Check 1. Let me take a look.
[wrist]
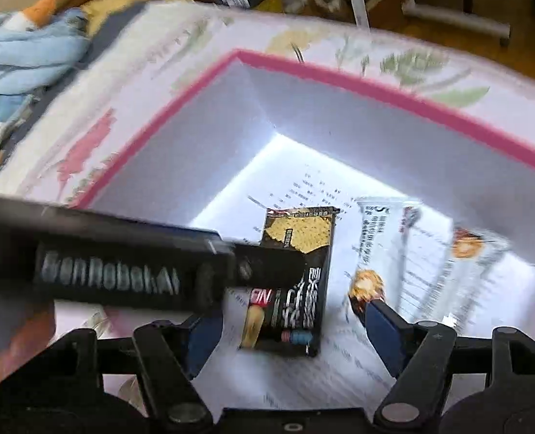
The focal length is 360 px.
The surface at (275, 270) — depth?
0.139 meters
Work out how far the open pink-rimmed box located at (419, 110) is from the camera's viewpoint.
0.191 meters
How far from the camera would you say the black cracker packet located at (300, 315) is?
0.248 meters
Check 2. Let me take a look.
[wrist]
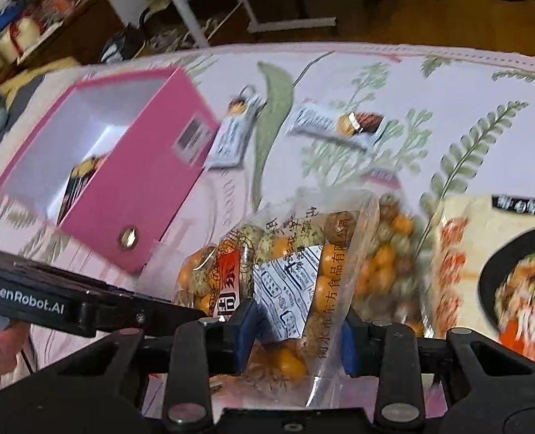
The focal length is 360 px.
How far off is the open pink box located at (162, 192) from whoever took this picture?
0.374 meters
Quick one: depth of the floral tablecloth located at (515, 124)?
0.282 meters
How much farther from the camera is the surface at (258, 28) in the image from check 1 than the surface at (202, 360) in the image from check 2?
0.434 meters
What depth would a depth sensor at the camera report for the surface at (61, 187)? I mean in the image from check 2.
0.538 meters
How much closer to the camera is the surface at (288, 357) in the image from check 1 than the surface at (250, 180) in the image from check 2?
0.132 meters
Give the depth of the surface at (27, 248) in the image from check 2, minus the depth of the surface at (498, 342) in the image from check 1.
0.427 meters
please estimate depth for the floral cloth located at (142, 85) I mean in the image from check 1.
0.557 meters
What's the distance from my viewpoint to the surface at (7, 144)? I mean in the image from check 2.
0.829 meters
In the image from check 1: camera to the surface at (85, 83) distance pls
0.673 meters
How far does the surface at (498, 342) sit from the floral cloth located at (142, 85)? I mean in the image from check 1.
0.608 meters
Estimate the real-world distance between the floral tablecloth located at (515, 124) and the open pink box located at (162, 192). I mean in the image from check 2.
0.368 meters
